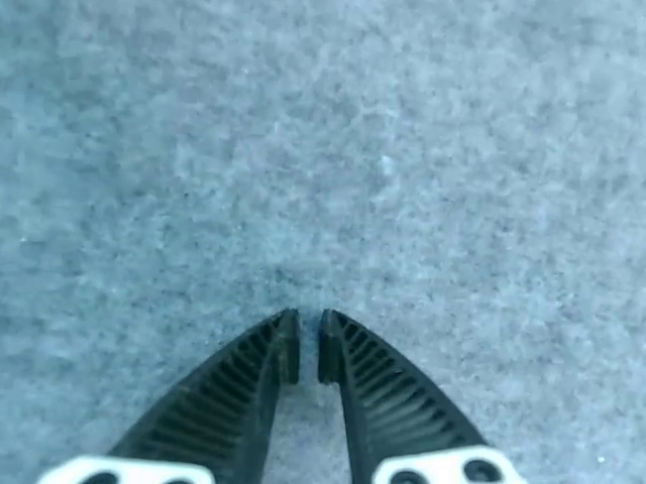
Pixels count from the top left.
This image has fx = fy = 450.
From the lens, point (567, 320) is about 132mm away.
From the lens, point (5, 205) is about 109mm away.
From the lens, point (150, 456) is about 77mm away.
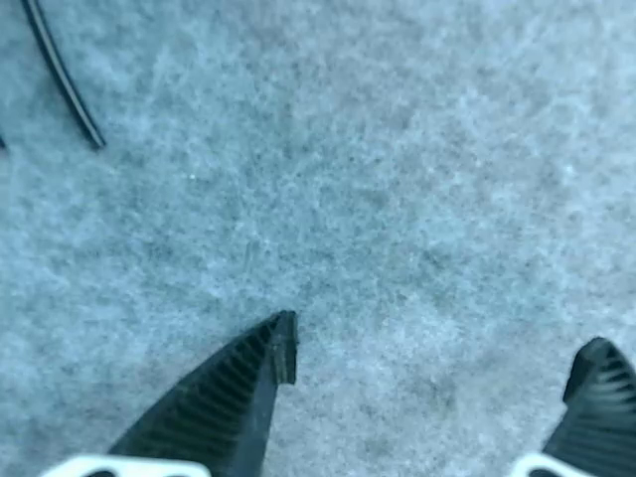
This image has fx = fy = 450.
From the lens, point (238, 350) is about 99mm away.
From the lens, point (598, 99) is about 111mm away.
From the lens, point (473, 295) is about 120mm away.
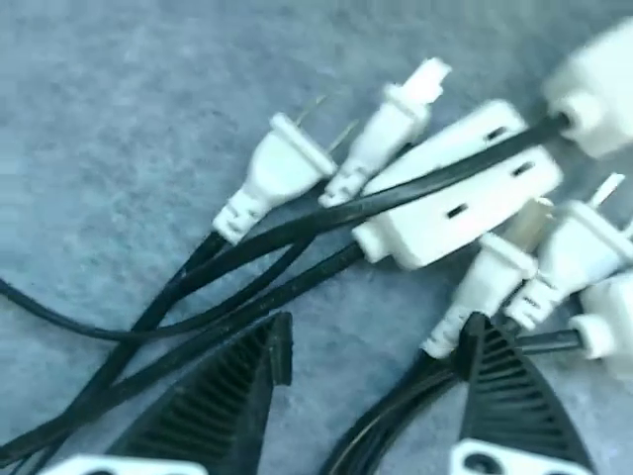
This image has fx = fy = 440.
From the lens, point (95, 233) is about 141mm away.
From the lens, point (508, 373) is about 96mm away.
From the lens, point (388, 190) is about 114mm away.
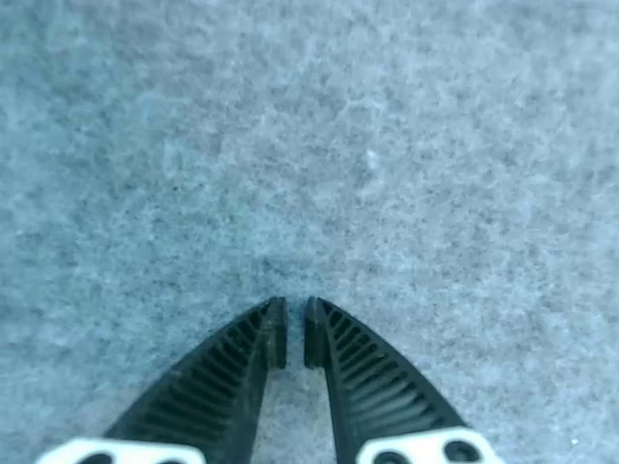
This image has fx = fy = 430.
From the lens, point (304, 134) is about 115mm away.
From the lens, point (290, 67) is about 112mm away.
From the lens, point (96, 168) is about 110mm away.
